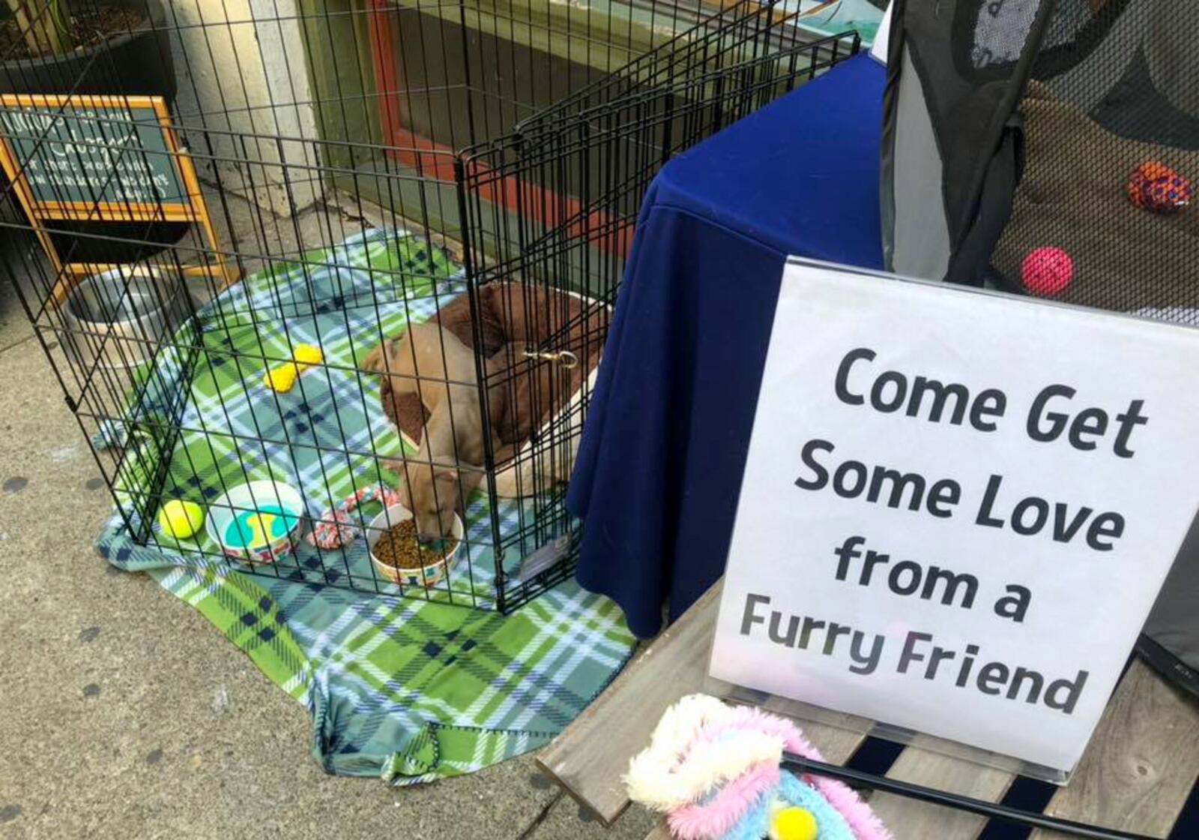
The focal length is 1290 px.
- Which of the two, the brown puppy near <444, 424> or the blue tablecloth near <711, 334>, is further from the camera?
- the brown puppy
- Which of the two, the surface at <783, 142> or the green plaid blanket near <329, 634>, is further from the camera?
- the green plaid blanket near <329, 634>
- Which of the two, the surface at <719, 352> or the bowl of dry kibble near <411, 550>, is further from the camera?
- the bowl of dry kibble near <411, 550>
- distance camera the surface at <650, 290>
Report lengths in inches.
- approximately 60.7in
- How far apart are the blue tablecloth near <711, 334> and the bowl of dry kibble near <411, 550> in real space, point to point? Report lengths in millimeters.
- approximately 721mm
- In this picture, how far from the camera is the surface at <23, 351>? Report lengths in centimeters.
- approximately 252.1cm
